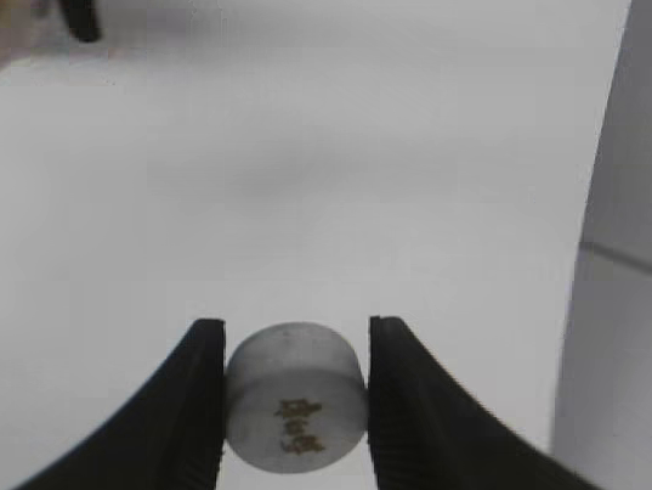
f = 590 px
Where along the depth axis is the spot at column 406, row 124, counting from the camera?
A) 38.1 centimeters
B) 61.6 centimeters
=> A) 38.1 centimeters
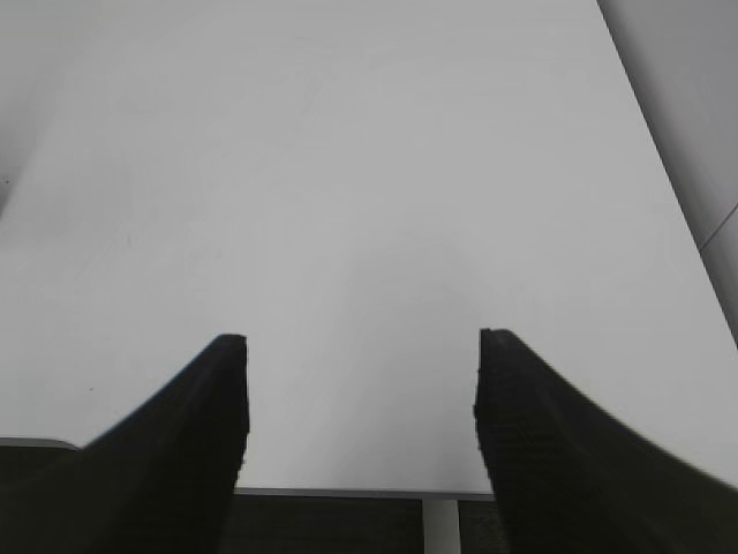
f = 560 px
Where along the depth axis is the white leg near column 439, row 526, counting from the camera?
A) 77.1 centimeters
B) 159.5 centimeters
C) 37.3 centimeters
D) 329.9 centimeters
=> C) 37.3 centimeters
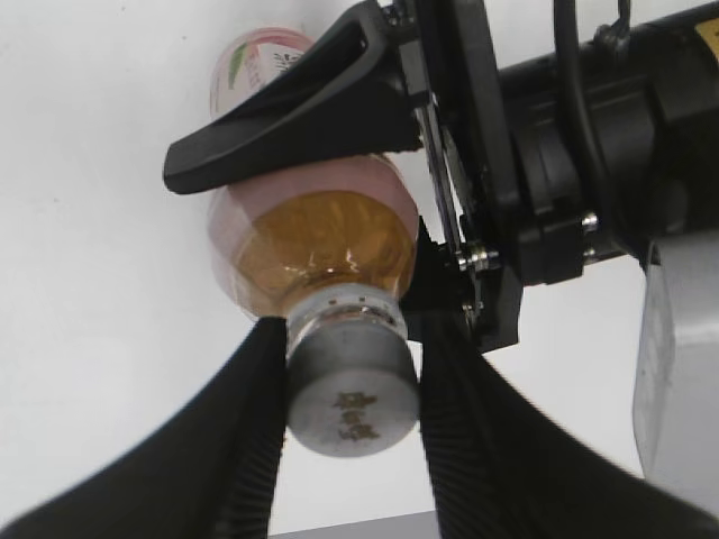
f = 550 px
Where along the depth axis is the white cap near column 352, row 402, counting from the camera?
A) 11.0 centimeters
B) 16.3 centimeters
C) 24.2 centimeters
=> A) 11.0 centimeters
